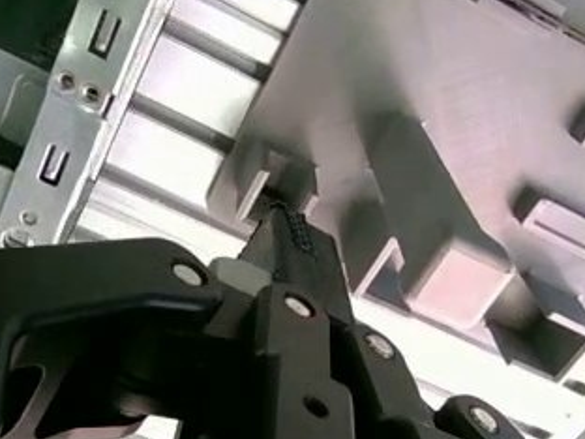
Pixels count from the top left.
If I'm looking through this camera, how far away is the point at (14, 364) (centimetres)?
I'd estimate 9 centimetres.
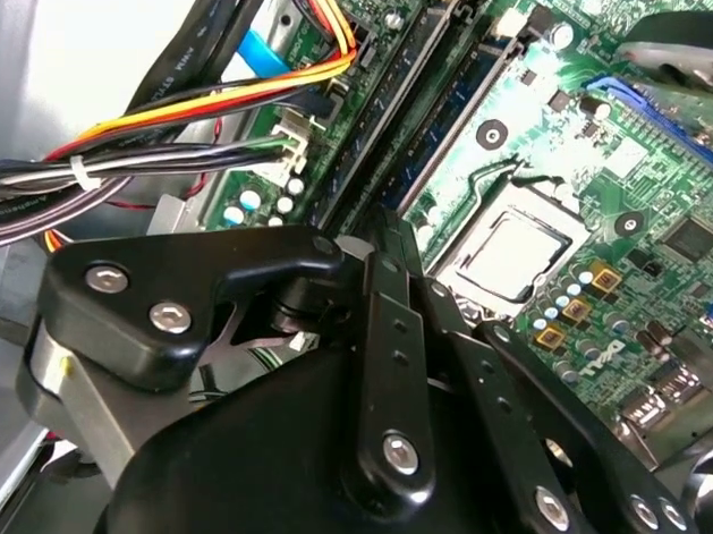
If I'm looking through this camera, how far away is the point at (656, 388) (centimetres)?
I'd estimate 24 centimetres.
